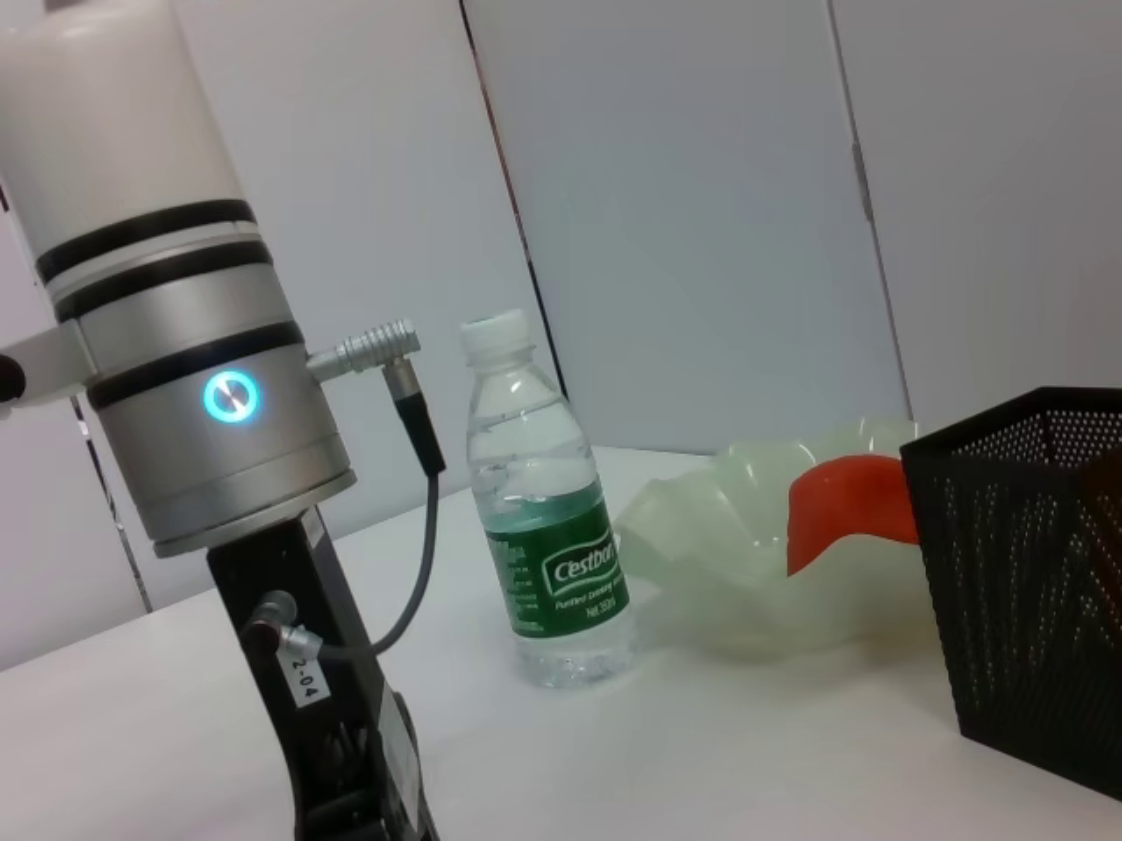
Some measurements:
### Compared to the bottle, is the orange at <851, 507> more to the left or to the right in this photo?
Right

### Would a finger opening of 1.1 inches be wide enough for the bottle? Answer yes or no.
No

